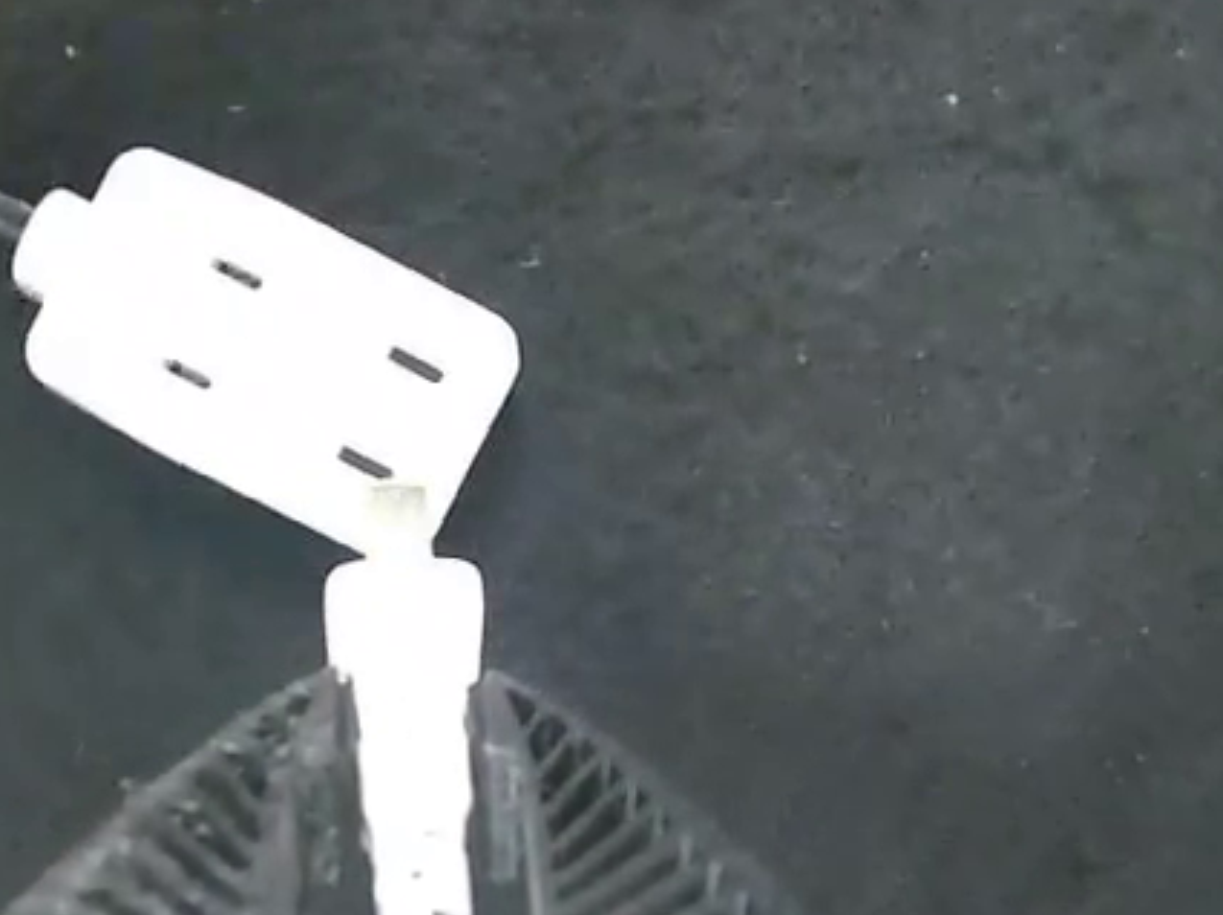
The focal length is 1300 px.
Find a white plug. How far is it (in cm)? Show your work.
Position in the image: (225, 329)
Edges: (25, 231), (473, 455)
Span in pixels = sqrt((473 - 25)**2 + (455 - 231)**2) = 501 px
Actual span ~ 5.5 cm
Depth = focal length * actual span / span in pixels = 1300 * 5.5 / 501 = 14.3 cm
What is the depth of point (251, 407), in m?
0.144
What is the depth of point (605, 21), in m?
0.156
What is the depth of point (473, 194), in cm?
15.8
